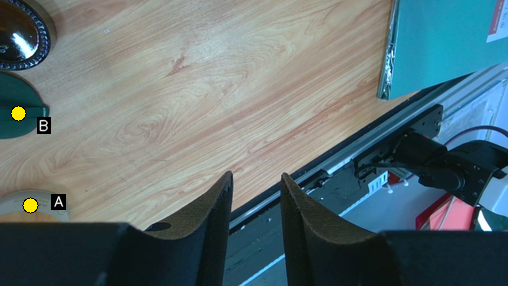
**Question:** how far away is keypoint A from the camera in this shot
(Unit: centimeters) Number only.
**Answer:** 21.2

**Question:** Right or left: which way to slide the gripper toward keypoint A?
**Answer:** left

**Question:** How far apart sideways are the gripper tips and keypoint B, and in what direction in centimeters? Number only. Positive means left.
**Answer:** 18.0

